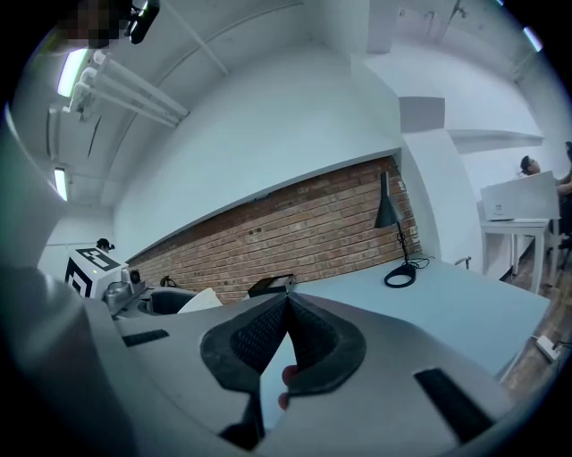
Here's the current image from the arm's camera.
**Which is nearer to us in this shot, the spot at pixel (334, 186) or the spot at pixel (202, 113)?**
the spot at pixel (334, 186)

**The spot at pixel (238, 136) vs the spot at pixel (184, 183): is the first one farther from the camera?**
no

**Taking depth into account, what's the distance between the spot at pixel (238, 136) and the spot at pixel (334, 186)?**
81.5 cm

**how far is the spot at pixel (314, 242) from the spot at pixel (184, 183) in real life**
125.3 cm

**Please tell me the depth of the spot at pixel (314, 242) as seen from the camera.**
88.1 cm

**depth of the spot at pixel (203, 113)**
101.8 cm

